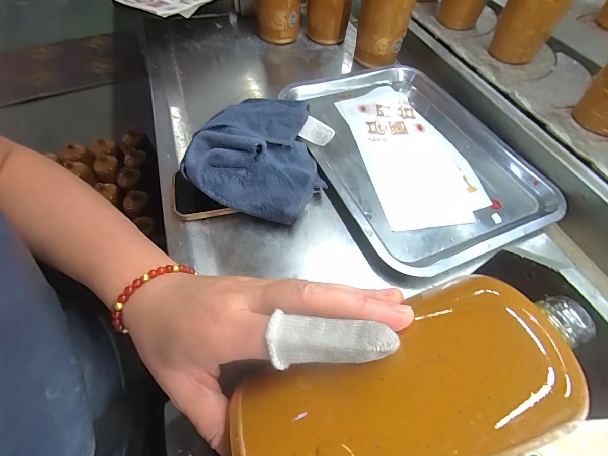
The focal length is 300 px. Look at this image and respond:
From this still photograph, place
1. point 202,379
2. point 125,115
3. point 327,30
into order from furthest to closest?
point 125,115 > point 327,30 > point 202,379

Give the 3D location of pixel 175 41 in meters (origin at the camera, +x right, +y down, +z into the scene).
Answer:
(-0.248, -0.361, 0.575)

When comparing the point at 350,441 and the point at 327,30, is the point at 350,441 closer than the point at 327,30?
Yes

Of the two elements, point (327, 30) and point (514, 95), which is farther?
point (327, 30)

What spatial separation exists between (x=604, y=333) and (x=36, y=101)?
2446 millimetres

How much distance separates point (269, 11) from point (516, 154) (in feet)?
1.548

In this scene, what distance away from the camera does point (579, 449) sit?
226 mm

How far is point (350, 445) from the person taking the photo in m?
0.129

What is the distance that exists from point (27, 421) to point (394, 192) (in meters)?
0.379

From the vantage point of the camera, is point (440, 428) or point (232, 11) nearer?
point (440, 428)

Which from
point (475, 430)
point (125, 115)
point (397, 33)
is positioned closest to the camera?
point (475, 430)

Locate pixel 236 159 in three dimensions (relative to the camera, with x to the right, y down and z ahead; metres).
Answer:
(-0.071, -0.072, 0.315)

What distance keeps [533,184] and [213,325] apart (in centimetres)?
42.6

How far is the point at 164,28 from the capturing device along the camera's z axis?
0.605 m

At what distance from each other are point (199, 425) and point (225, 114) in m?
0.290

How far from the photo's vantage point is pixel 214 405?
16.6 centimetres

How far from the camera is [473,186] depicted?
38.8cm

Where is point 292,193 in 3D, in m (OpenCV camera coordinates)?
(-0.013, -0.038, 0.326)

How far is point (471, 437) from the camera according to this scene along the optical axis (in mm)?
124

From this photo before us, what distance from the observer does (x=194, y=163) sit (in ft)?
0.993

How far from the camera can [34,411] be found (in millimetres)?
151

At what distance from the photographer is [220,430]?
0.158 metres

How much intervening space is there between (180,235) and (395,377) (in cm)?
26.6
